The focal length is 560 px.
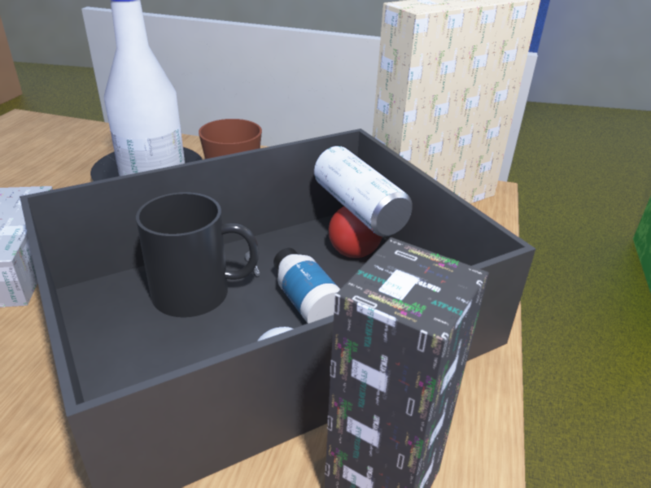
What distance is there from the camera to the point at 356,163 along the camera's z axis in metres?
0.64

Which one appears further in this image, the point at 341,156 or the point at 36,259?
the point at 341,156

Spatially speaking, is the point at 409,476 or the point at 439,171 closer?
the point at 409,476

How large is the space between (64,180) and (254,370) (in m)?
0.57

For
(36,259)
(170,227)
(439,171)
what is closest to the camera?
(36,259)

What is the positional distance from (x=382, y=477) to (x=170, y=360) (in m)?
0.25

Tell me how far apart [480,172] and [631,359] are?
4.458 feet

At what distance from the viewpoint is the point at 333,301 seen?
566 mm

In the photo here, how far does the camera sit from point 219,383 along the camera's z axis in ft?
1.30

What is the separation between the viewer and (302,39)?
1101mm

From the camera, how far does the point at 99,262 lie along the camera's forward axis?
0.63 metres

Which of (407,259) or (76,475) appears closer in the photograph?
(407,259)

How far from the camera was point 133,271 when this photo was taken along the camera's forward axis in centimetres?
65.2

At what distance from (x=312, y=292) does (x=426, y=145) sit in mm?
260

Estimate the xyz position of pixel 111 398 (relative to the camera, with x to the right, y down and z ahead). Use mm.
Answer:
(-136, 98, 356)

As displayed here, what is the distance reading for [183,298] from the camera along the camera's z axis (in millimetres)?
576

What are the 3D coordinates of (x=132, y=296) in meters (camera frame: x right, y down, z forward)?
(-0.212, 0.058, 0.616)

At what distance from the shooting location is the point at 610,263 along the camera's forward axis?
2.24m

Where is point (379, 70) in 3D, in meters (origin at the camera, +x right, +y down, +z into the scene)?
(0.065, -0.207, 0.670)

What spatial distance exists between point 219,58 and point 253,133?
0.46m

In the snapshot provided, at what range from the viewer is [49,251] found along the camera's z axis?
23.42 inches

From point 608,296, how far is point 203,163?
187.5 centimetres

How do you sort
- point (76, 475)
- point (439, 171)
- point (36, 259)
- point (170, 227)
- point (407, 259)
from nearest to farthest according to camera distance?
1. point (407, 259)
2. point (76, 475)
3. point (36, 259)
4. point (170, 227)
5. point (439, 171)
